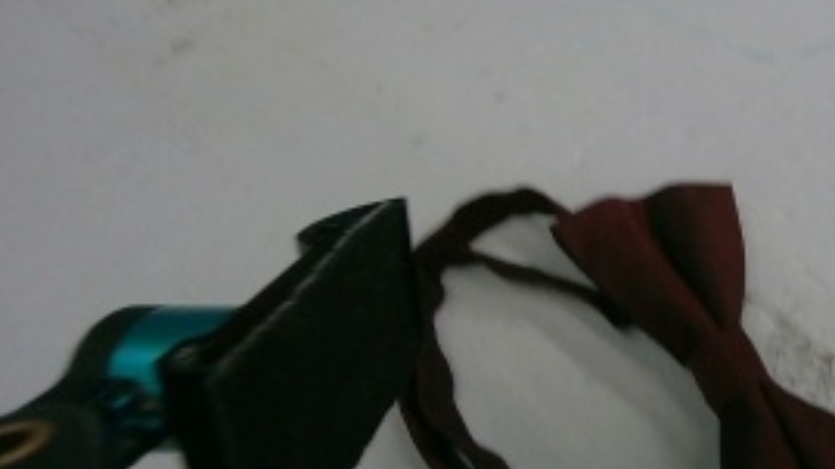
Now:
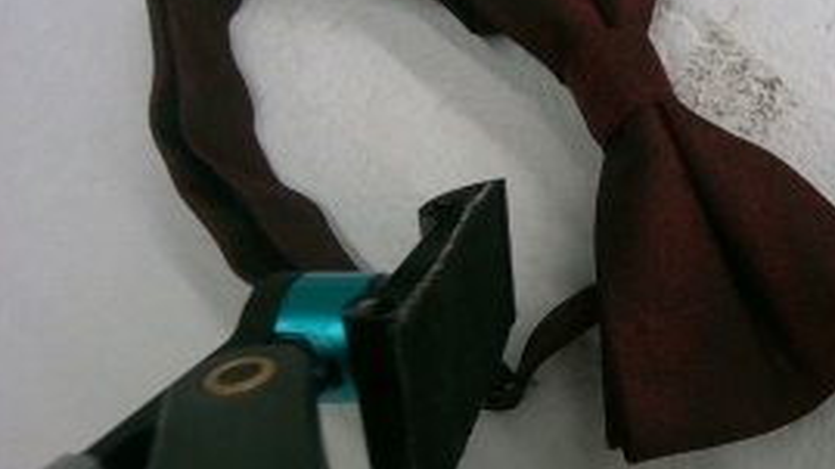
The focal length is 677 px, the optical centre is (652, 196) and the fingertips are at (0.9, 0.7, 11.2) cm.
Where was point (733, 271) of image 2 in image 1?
out of view
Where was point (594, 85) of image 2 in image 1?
[713, 370]
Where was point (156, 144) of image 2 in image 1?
[402, 413]
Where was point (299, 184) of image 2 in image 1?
[488, 443]
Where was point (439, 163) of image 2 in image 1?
[590, 424]
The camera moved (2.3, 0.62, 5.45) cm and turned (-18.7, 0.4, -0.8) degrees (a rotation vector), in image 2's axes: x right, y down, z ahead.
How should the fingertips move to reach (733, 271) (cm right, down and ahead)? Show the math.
Match in image 1: out of view, so can't triangulate
Estimated depth ≈ 9.4 cm
Right of the camera = (x - centre x) * depth / focal length = (733 - 652) * 9.4 / 677 = 1.1 cm
Down from the camera = (y - centre y) * depth / focal length = (271 - 196) * 9.4 / 677 = 1.0 cm
Offset = (right, down, depth) - fingertips = (1.1, 1.0, 9.4) - (0.9, 0.7, 11.2) = (0.2, 0.3, -1.8) cm
Between the fingers? yes
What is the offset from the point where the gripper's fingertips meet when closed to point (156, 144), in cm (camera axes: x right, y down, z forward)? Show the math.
Match in image 1: (402, 413)
Lens distortion: small
Corrected for the turn = (402, 413) rotated by (18.7, -0.4, 0.8) degrees = (407, 182)
Disparity in x = 407 - 156 = 251 px
Pixels from centre = 407 - 652 = -245 px
Depth = (focal length * move right - pixels from centre * move ahead) / disparity = (677 * 2.3 - (-245) * 5.45) / 251 = (1557.1 - (-1335.25)) / 251 = 2892.35 / 251 = 11.5 cm
Right of the camera = (x - centre x) * depth / focal length = (156 - 652) * 11.5 / 677 = -8.4 cm
Down from the camera = (y - centre y) * depth / focal length = (144 - 196) * 11.5 / 677 = -0.9 cm
Offset = (right, down, depth) - fingertips = (-8.4, -0.9, 11.5) - (0.9, 0.7, 11.2) = (-9.3, -1.6, 0.3) cm
Between the fingers? no
